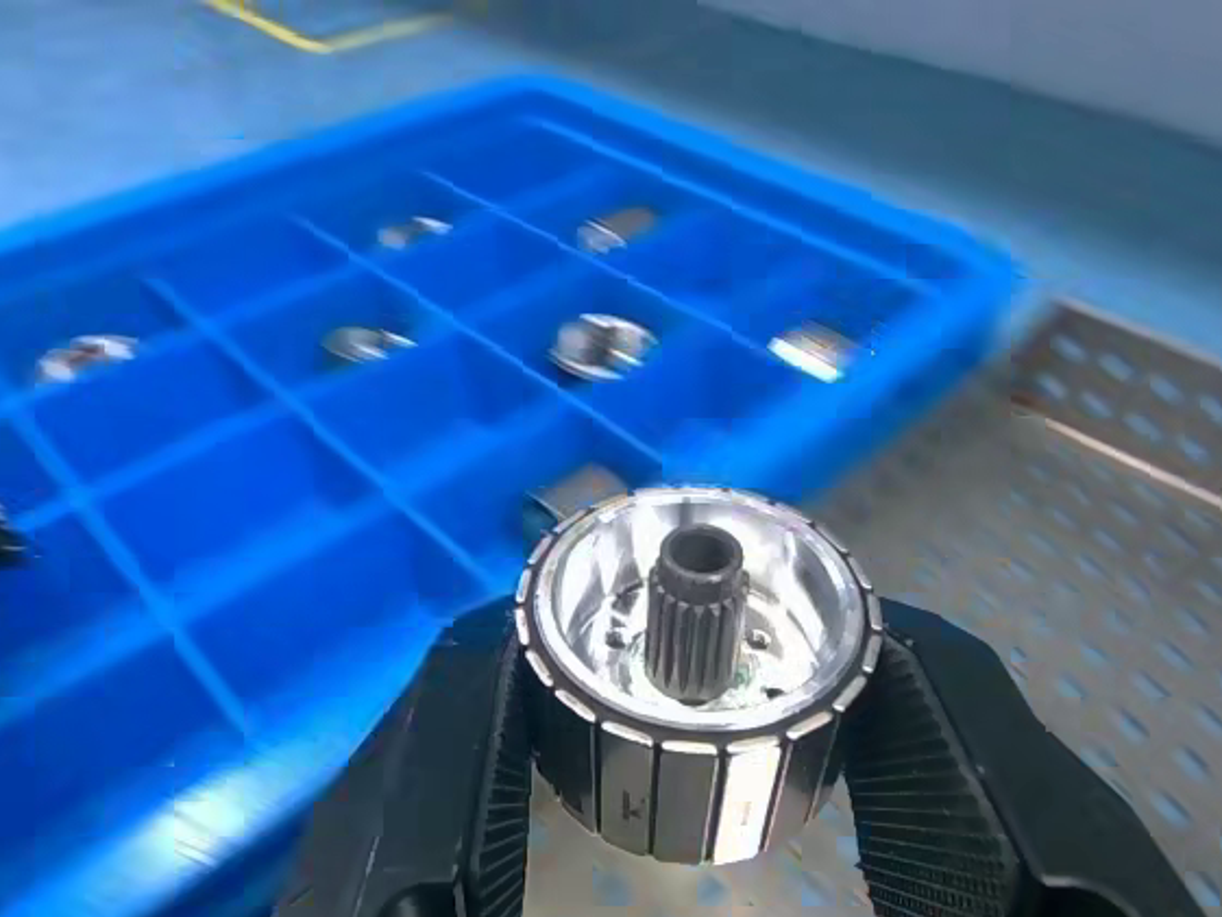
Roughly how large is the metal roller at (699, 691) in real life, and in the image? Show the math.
Physical size ~ 3.9 cm
Opposite edges: (699, 488), (699, 861)
Size in pixels = 861 - 488 = 373 px
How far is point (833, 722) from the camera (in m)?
0.075
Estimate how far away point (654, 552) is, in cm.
9.4
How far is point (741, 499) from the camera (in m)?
0.094
